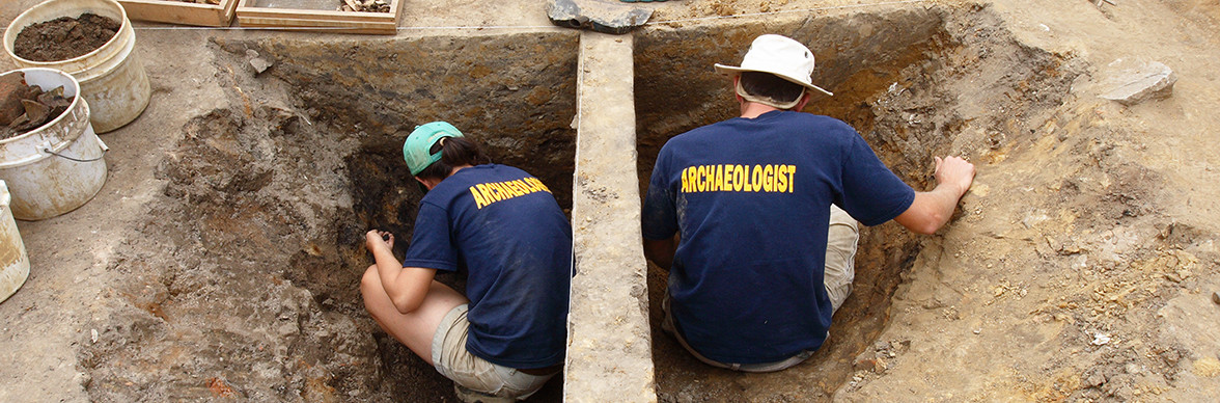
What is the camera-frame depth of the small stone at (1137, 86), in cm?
281.4
